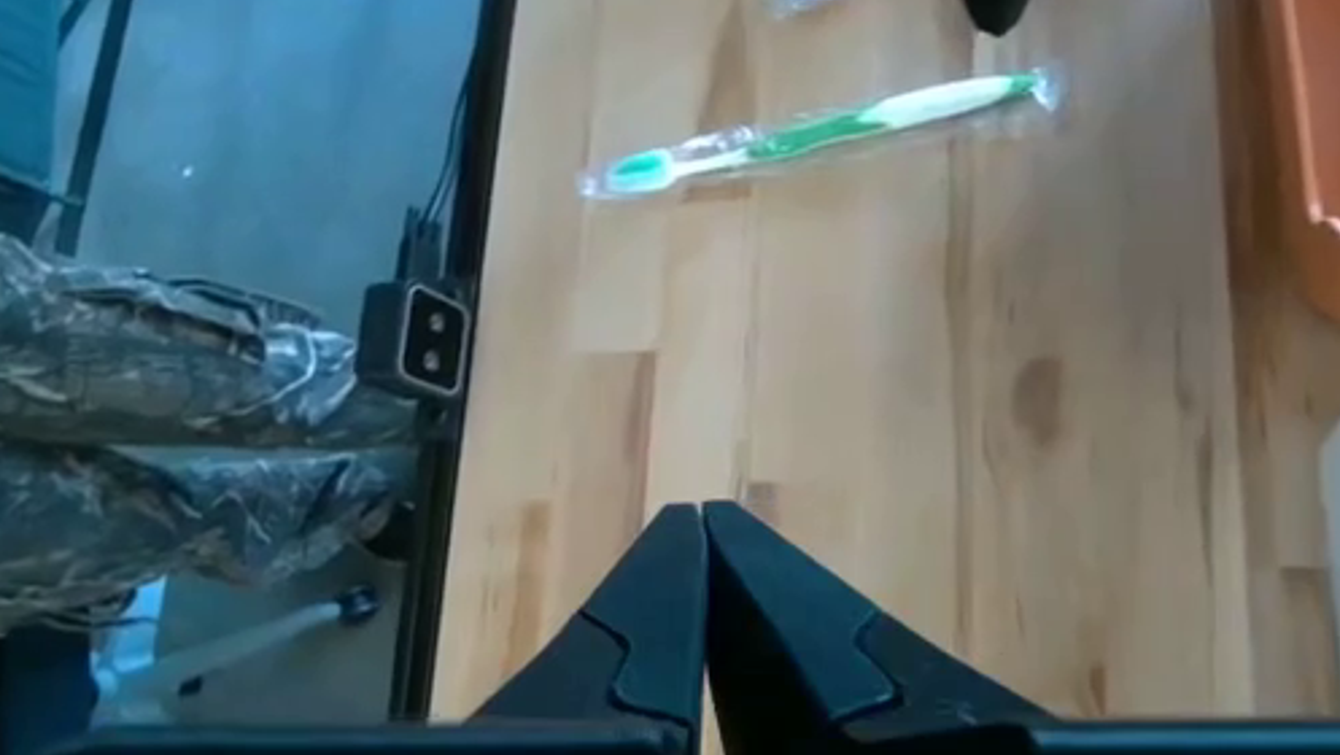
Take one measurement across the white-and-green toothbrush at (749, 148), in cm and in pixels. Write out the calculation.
Actual size ~ 20.6 cm
Endpoints: (585, 185), (1048, 83)
Size in the image = sqrt((1048 - 585)**2 + (185 - 83)**2) = 474 px
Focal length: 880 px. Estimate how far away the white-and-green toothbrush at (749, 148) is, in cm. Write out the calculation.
Depth = focal length * actual size / size in the image = 880 * 20.6 / 474 = 38.2 cm
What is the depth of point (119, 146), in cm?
187.4
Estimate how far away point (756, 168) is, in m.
0.395
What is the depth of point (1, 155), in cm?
171.6
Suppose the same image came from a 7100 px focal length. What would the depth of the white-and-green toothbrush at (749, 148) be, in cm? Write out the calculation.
Depth = focal length * actual size / size in the image = 7100 * 20.6 / 474 = 308.6 cm
